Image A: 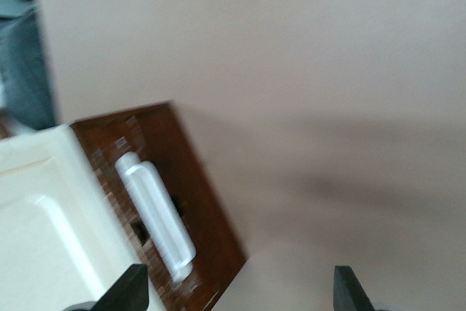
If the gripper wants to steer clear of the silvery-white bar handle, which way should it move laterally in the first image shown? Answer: Right
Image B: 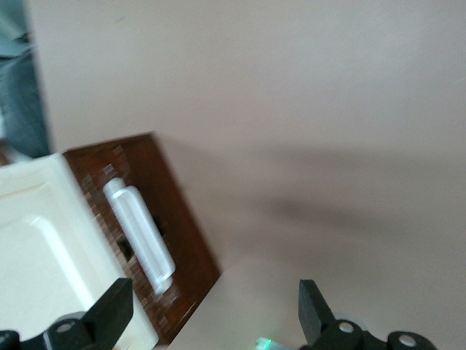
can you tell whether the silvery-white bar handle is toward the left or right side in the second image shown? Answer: Left
